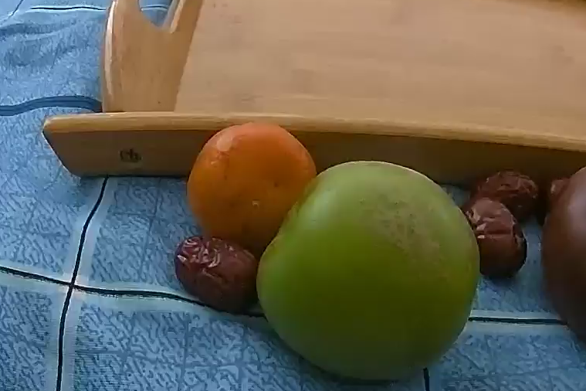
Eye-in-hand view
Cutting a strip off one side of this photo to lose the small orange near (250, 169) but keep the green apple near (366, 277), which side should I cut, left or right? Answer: left
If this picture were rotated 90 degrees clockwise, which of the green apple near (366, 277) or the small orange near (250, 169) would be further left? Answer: the green apple
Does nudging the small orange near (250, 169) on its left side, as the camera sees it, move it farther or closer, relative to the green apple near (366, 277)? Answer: closer
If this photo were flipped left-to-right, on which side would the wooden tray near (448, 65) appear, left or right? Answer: left
